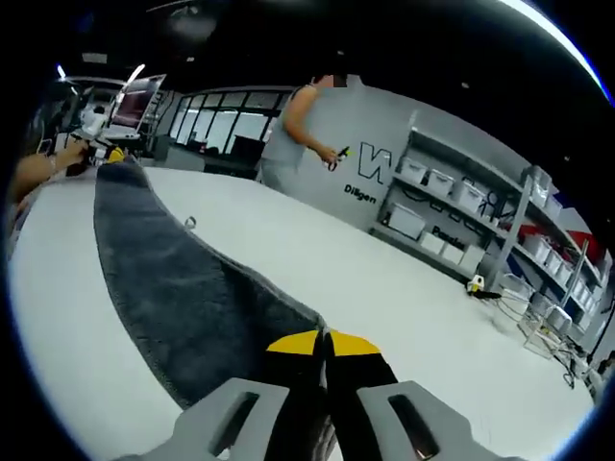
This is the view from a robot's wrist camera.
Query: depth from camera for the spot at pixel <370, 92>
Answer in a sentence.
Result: The spot at pixel <370, 92> appears at a camera distance of 231.8 centimetres.
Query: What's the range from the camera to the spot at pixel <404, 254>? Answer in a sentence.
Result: In this image, the depth of the spot at pixel <404, 254> is roughly 88.7 centimetres.
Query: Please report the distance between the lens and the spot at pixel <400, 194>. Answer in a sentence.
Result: As far as I can tell, the spot at pixel <400, 194> is 243.5 centimetres from the camera.
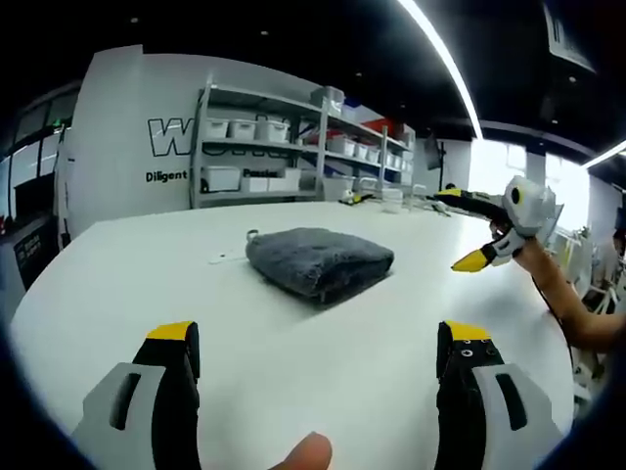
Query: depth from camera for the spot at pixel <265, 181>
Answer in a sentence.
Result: The spot at pixel <265, 181> appears at a camera distance of 224.8 centimetres.
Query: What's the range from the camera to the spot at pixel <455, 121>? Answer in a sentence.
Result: In this image, the depth of the spot at pixel <455, 121> is roughly 398.2 centimetres.
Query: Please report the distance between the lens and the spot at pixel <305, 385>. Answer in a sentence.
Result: As far as I can tell, the spot at pixel <305, 385> is 13.3 centimetres from the camera.
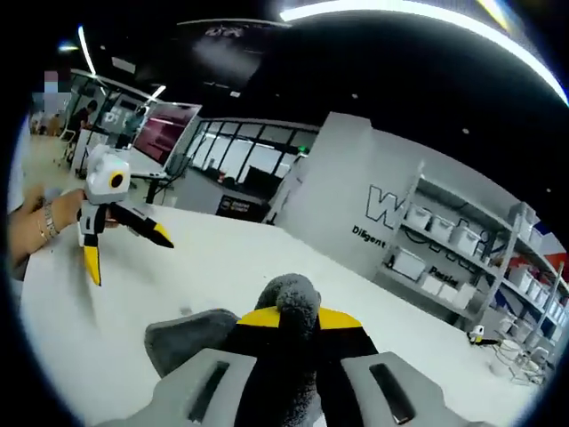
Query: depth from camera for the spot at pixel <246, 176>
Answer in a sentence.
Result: The spot at pixel <246, 176> appears at a camera distance of 411.1 centimetres.
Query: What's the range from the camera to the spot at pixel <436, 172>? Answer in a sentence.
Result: In this image, the depth of the spot at pixel <436, 172> is roughly 210.9 centimetres.
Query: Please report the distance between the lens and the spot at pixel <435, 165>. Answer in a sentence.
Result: As far as I can tell, the spot at pixel <435, 165> is 211.7 centimetres from the camera.
